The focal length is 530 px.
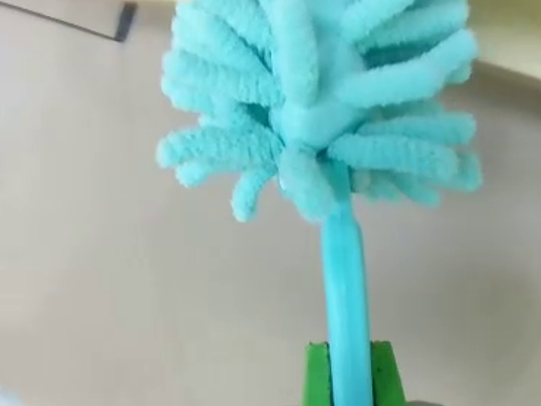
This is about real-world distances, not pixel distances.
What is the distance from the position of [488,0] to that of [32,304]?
1.549 feet

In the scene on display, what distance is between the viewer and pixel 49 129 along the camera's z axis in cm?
45.7

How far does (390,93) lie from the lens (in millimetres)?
114

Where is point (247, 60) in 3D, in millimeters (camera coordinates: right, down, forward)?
(-6, -34, 124)

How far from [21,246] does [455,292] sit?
399 mm

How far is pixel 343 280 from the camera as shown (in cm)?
12.2

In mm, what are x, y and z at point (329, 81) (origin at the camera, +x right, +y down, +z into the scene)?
(13, -28, 116)

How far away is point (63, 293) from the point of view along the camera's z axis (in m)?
0.46

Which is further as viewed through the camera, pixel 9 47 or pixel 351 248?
pixel 9 47

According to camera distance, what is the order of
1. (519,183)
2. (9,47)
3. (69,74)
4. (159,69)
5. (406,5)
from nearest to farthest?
(406,5), (519,183), (159,69), (69,74), (9,47)

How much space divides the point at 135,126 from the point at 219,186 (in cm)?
9.3

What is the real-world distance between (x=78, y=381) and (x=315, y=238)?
0.906 ft

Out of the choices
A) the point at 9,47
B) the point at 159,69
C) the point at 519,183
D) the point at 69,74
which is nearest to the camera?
the point at 519,183

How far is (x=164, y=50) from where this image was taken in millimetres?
402

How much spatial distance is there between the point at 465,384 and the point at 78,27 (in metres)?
0.43

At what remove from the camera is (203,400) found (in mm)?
397

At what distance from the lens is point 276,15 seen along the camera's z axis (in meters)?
0.11

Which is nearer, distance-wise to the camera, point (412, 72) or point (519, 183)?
point (412, 72)

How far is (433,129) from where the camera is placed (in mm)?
121

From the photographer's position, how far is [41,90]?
1.516ft

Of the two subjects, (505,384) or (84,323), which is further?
(84,323)

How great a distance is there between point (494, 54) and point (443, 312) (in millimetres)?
208

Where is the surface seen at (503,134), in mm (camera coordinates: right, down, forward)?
(144, -44, 302)
